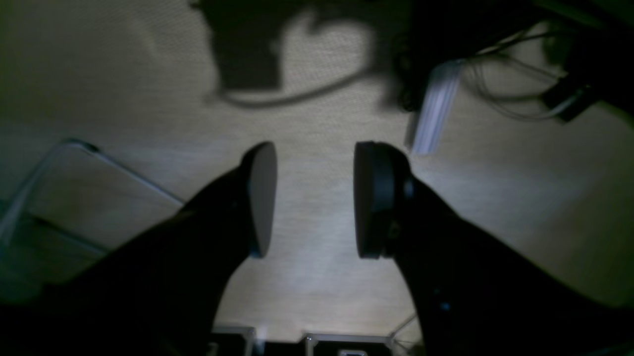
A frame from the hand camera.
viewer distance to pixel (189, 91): 16.0 centimetres
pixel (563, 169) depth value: 18.4 centimetres
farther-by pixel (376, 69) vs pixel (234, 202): 6.5 centimetres
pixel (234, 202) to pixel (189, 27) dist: 11.0 centimetres
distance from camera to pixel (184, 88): 15.9 centimetres
